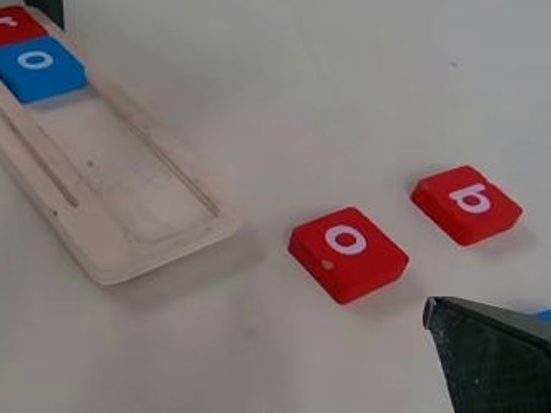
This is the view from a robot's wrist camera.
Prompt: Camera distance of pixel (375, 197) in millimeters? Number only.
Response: 278

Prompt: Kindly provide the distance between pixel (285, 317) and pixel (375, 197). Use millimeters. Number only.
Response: 78

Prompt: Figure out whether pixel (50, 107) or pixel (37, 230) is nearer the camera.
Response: pixel (37, 230)

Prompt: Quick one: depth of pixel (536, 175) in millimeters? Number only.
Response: 312

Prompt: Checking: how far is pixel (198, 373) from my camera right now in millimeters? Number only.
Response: 197

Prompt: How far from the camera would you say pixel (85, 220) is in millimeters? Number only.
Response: 233

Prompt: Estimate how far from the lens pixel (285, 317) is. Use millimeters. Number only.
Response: 222

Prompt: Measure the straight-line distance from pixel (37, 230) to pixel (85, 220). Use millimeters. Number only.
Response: 18

